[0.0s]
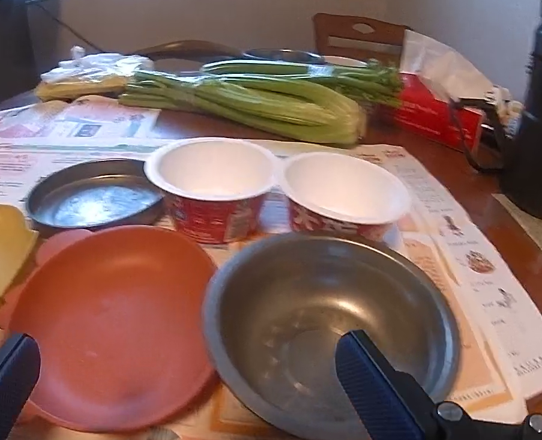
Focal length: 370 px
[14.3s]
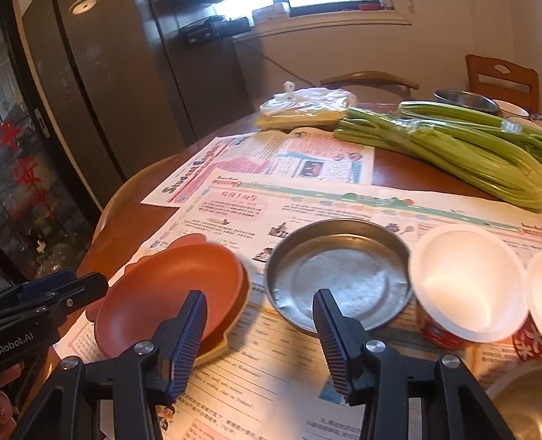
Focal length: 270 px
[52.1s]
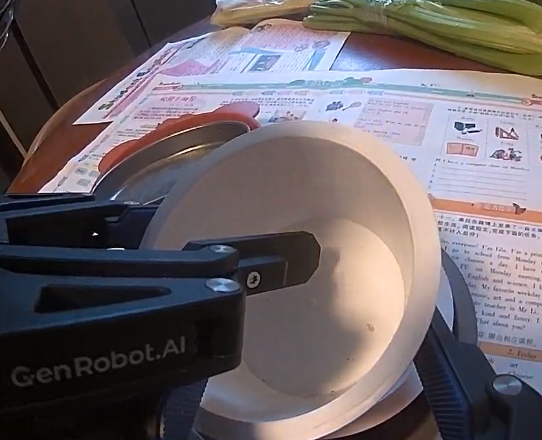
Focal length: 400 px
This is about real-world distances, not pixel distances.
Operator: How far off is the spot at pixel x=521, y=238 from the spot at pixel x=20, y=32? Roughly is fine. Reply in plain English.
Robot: Straight-line distance, the spot at pixel x=20, y=32 to the spot at pixel x=521, y=238: 57 in.
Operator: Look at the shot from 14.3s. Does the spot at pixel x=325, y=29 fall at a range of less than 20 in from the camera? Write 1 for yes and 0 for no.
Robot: 0
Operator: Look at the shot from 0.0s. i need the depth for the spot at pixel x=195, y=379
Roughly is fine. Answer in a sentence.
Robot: The camera's distance to the spot at pixel x=195, y=379 comes out to 6 in.
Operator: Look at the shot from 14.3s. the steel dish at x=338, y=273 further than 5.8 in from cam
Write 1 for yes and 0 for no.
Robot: 1
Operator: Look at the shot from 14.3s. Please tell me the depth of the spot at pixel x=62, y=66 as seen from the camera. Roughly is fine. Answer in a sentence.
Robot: The camera sees the spot at pixel x=62, y=66 at a depth of 31 in.
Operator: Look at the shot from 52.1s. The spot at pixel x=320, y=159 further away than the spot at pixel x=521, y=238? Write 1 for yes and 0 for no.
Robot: 0
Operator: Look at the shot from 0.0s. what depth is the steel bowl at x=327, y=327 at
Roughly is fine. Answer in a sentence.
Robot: The camera's distance to the steel bowl at x=327, y=327 comes out to 9 in.
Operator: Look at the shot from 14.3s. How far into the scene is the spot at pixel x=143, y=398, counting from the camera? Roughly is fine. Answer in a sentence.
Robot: The spot at pixel x=143, y=398 is at a depth of 2 in.
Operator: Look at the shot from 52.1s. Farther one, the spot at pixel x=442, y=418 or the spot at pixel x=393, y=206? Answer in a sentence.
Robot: For the spot at pixel x=442, y=418 versus the spot at pixel x=393, y=206, the deeper object is the spot at pixel x=393, y=206.
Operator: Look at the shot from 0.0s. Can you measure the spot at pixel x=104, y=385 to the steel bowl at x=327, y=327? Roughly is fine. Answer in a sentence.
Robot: The spot at pixel x=104, y=385 and the steel bowl at x=327, y=327 sit about 6 in from each other.
